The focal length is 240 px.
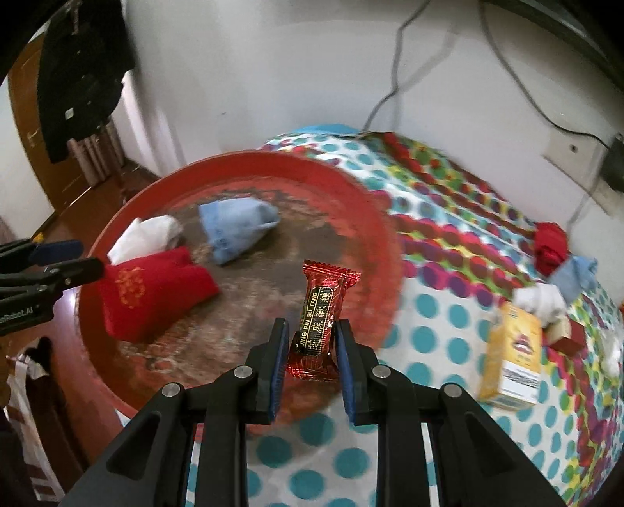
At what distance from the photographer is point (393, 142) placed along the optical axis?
354mm

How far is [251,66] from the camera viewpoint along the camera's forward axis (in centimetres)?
39.9

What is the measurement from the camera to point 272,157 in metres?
0.32

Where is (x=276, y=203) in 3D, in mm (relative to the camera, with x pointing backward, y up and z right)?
(-285, 74, -44)

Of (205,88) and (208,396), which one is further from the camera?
(205,88)

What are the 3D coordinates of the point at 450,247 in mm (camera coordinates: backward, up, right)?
(-252, 19, 165)

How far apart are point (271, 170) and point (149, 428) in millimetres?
334

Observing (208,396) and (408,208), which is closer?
(208,396)

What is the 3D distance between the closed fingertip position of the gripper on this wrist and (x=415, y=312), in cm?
11.9

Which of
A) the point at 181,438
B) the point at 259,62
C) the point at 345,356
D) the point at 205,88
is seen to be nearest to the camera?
the point at 181,438

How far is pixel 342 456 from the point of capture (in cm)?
13.1

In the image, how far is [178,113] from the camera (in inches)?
26.69

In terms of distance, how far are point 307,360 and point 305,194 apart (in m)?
0.23

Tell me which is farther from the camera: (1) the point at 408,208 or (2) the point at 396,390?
(1) the point at 408,208

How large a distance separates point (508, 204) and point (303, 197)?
344 mm

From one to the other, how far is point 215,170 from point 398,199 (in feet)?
0.90

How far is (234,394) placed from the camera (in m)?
0.06

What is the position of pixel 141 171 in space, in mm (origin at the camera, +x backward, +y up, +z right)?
(-1401, 708, -1316)

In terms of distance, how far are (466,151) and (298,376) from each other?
0.40 metres

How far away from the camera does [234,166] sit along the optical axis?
0.33 metres

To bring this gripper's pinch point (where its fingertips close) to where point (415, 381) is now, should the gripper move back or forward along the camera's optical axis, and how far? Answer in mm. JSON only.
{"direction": "forward", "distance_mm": 35}

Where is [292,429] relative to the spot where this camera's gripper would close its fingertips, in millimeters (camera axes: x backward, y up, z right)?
(-15, -85, -16)

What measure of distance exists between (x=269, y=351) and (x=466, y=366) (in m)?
0.18

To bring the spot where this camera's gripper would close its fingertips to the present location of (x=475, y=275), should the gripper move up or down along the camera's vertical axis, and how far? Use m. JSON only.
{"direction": "up", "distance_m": 0.023}

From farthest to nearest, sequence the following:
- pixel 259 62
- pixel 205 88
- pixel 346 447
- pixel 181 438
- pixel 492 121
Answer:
pixel 205 88, pixel 259 62, pixel 492 121, pixel 346 447, pixel 181 438

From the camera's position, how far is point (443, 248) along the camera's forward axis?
0.821 feet

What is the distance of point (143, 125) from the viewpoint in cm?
90.1
